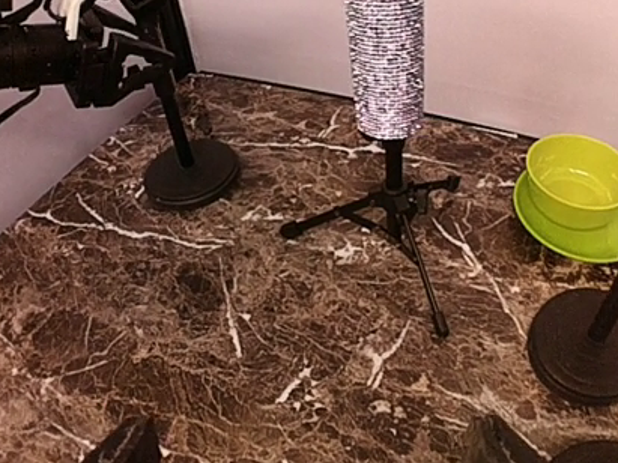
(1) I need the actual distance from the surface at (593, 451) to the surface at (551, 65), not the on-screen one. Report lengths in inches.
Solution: about 16.3 inches
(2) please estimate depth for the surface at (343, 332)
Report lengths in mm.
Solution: about 424 millimetres
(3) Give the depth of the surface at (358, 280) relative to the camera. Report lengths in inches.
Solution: about 18.1 inches
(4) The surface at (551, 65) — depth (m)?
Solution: about 0.522 metres
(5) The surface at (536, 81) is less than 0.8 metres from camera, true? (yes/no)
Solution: yes
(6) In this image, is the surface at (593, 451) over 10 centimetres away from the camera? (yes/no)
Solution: yes
